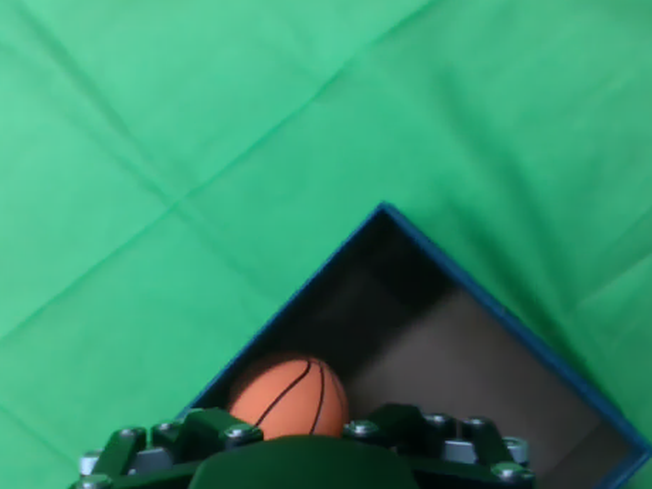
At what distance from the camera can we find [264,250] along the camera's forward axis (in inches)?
14.39

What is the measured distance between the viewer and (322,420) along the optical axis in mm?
295

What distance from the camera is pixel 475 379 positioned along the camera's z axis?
33.7 centimetres

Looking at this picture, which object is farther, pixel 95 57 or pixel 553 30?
pixel 95 57

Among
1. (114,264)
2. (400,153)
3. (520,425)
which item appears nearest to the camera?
(520,425)

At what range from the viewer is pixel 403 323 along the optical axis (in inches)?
13.56

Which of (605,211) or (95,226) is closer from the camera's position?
(605,211)

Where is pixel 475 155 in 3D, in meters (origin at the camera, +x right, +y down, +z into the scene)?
(0.081, -0.048, 0.348)

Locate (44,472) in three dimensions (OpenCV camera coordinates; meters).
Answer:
(-0.167, 0.135, 0.379)

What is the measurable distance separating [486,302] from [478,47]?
15.2 cm

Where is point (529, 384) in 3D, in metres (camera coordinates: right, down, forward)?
(0.104, 0.072, 0.333)

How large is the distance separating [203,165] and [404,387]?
17.1 cm

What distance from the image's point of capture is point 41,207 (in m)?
0.391

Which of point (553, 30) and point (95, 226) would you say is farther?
point (95, 226)

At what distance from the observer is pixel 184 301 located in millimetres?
372

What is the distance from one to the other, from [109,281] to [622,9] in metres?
0.323

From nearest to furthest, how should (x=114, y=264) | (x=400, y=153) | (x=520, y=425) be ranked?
(x=520, y=425) < (x=400, y=153) < (x=114, y=264)

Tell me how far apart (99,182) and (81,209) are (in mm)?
20

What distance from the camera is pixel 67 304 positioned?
15.13 inches

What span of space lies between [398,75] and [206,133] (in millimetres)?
117

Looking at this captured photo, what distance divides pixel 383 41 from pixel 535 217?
0.422ft

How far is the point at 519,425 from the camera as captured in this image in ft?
1.088

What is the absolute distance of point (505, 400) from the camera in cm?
33.4
